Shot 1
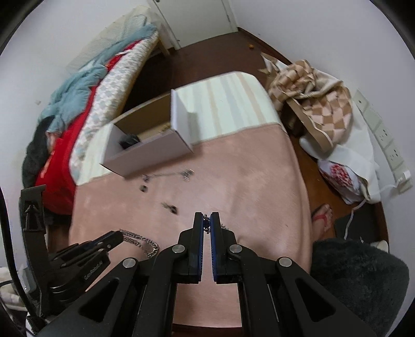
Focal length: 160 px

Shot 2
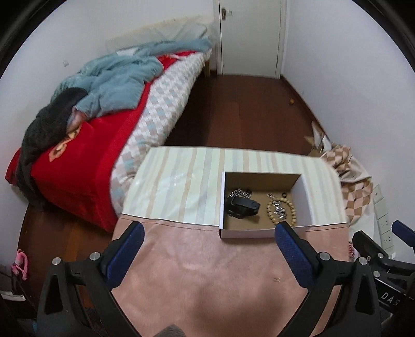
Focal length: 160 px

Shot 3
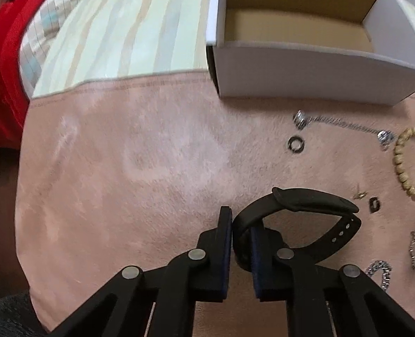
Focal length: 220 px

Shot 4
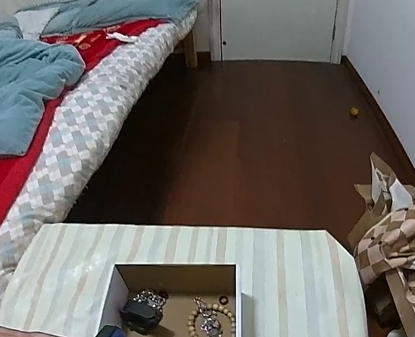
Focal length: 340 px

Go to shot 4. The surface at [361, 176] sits 1316 millimetres from the camera.
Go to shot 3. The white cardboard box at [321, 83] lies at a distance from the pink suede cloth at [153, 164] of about 160 millimetres.
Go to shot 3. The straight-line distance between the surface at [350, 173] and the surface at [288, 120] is 79 millimetres.
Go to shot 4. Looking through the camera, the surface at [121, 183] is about 1397 millimetres away.
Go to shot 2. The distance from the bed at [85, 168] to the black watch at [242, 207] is 442 millimetres.
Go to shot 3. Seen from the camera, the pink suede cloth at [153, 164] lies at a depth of 189 millimetres.
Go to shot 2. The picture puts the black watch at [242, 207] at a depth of 297 millimetres.
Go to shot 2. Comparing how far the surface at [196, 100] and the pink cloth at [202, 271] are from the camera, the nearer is the pink cloth at [202, 271].
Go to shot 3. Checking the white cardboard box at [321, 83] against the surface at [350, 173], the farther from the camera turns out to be the surface at [350, 173].
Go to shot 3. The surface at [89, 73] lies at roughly 211 millimetres from the camera.
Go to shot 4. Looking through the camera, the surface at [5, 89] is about 853 millimetres away.
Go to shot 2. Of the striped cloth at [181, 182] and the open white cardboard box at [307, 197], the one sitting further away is the striped cloth.
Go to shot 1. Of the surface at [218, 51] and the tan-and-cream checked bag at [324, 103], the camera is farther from the surface at [218, 51].
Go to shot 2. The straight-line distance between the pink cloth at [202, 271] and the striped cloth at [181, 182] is 218 millimetres.
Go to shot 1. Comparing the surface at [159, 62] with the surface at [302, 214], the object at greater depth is the surface at [159, 62].
